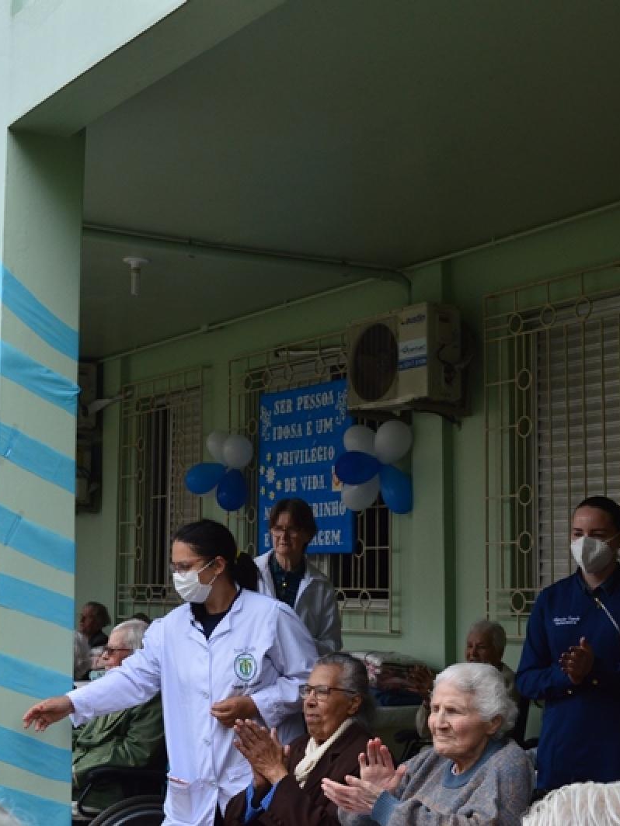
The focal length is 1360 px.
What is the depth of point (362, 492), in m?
7.500
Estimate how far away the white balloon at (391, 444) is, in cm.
730.5
